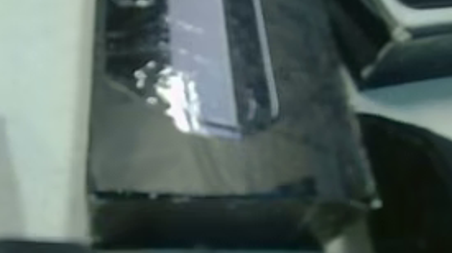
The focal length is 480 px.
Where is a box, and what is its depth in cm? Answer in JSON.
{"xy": [224, 132], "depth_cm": 9.4}
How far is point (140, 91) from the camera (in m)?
0.096
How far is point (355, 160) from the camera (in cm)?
9.3
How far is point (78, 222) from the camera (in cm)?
10.9
